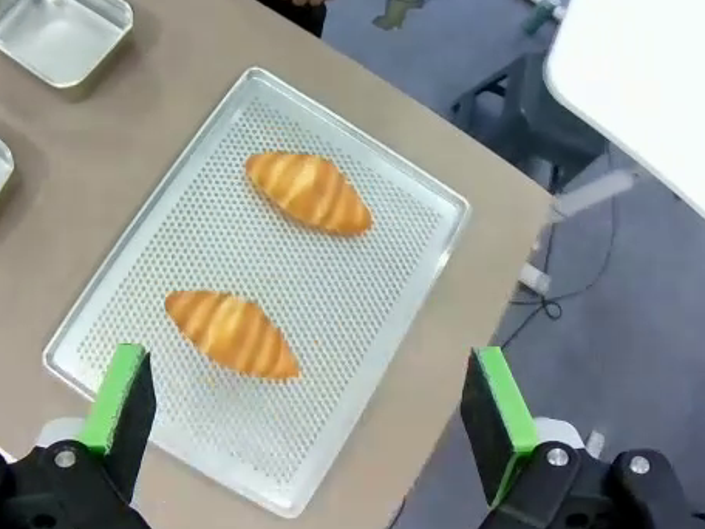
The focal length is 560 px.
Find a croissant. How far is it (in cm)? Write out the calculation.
Location: (226, 325)
Edges: (167, 310), (293, 353)
Size in the image = √((293 - 167)² + (353 - 310)²) = 133 px
Physical size ≈ 13.1 cm
Distance = focal length · physical size / size in the image = 560 · 13.1 / 133 = 55.2 cm
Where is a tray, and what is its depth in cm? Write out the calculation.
Location: (342, 296)
Edges: (139, 211), (385, 369)
Size in the image = √((385 - 139)² + (369 - 211)²) = 292 px
Physical size ≈ 31.0 cm
Distance = focal length · physical size / size in the image = 560 · 31.0 / 292 = 59.5 cm
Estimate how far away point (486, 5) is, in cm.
187.5
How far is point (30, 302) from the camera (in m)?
0.530
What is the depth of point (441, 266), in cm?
61.1
